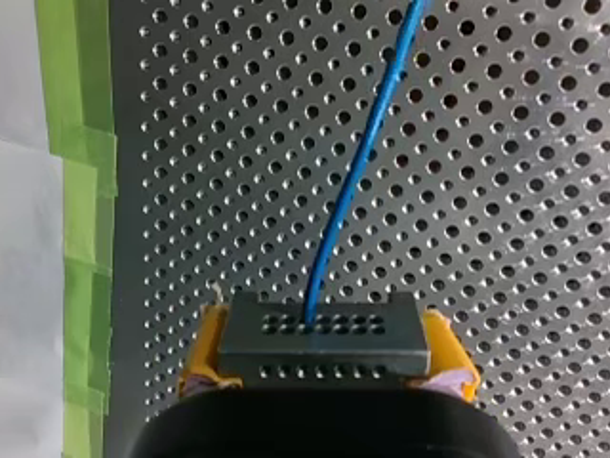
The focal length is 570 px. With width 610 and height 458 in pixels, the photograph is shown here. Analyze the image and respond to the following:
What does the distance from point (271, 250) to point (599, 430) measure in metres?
0.265

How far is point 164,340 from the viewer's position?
462mm

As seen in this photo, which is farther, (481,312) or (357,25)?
(481,312)

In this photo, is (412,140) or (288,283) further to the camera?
(288,283)

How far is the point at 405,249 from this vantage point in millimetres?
379

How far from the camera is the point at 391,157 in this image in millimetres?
356

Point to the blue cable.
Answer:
(357, 180)

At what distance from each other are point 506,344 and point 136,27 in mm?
318

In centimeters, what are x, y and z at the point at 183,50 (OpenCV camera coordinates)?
(-7.5, -11.0, 36.0)

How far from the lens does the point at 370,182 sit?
14.59 inches

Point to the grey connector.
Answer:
(319, 331)

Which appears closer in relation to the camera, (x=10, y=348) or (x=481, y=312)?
(x=481, y=312)

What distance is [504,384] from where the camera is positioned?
0.404 metres

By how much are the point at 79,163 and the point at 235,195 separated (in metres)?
0.116

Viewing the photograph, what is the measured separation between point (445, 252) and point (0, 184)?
0.330m

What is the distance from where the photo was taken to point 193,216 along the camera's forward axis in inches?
16.02

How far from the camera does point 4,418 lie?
0.554 m

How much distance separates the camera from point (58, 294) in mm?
468

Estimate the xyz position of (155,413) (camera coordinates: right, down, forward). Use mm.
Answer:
(-129, 159, 495)
